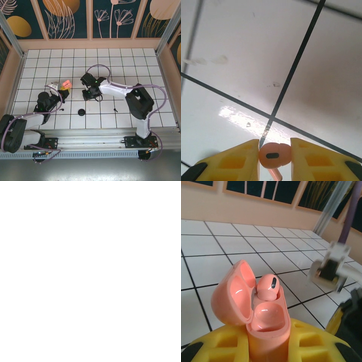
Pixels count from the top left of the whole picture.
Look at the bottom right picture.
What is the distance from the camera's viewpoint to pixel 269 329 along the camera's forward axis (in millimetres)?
70

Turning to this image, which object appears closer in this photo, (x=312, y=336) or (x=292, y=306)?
(x=312, y=336)

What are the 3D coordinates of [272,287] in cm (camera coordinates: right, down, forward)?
(0.1, 1.1, 9.6)

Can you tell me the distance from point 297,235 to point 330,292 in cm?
37.2

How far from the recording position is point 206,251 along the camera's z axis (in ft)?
1.19

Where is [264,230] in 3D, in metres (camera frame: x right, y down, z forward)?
(-0.031, -0.171, 0.617)

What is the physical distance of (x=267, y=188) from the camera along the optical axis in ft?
1.81

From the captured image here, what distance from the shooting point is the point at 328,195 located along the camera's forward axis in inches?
30.52

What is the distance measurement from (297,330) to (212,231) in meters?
0.46

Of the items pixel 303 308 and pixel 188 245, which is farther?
pixel 188 245

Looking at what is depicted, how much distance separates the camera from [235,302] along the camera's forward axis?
0.06 metres

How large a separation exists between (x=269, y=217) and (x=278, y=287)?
596 mm

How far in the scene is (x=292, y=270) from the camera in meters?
0.44

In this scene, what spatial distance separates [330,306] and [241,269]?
0.32 meters

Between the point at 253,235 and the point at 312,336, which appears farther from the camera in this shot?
the point at 253,235

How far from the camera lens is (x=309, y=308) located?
333 millimetres

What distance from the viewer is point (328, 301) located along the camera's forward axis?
1.243ft
